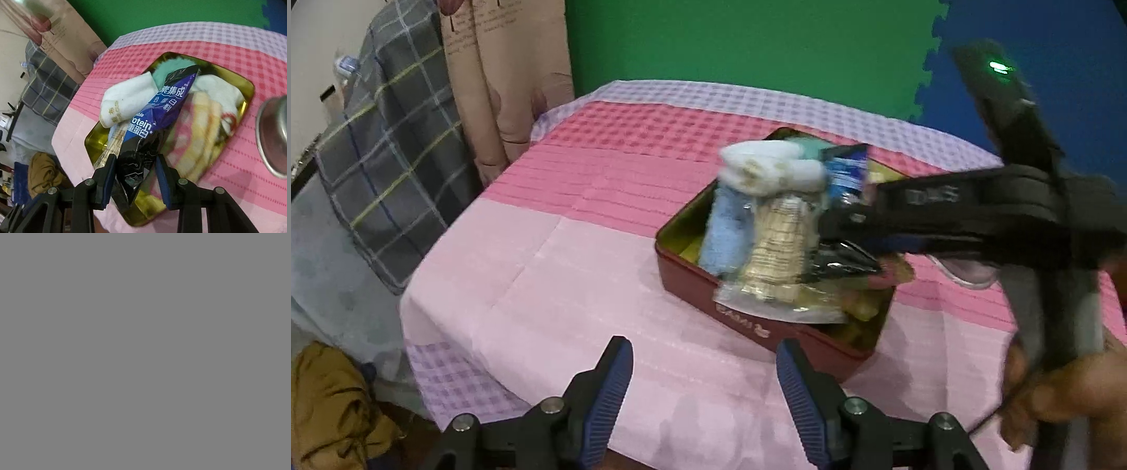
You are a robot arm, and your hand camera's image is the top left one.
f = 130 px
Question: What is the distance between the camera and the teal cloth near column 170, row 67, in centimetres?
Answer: 18.3 cm

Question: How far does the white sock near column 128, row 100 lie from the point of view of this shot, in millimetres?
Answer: 148 mm

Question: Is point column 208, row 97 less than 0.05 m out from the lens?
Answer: no

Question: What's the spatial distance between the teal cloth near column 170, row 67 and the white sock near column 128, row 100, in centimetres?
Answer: 8.8 cm

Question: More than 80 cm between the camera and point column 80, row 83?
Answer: no

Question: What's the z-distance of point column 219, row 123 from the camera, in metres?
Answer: 0.111 m

